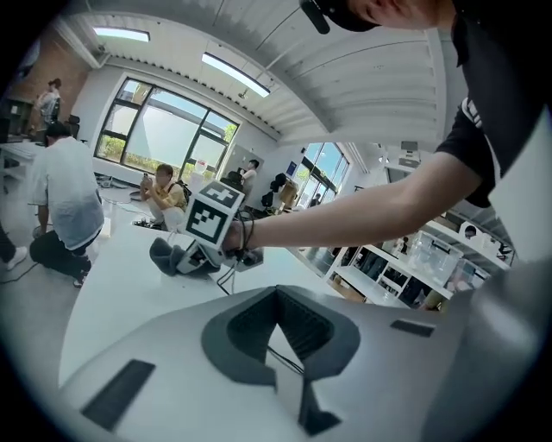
Are the camera and the surface at <287, 185> separated by more than 2 m?
Yes
I'd like the distance from the camera to the surface at <313, 227>.
0.20 m.
What's the z-distance of the surface at <214, 128> from the camera?
Roughly 2.82 m from the viewpoint.
How far from the camera would you say the surface at <206, 119> is?
It's about 2.63 m away.
Is the surface at <241, 243> at a shallower depth than the surface at <273, 114>?
Yes
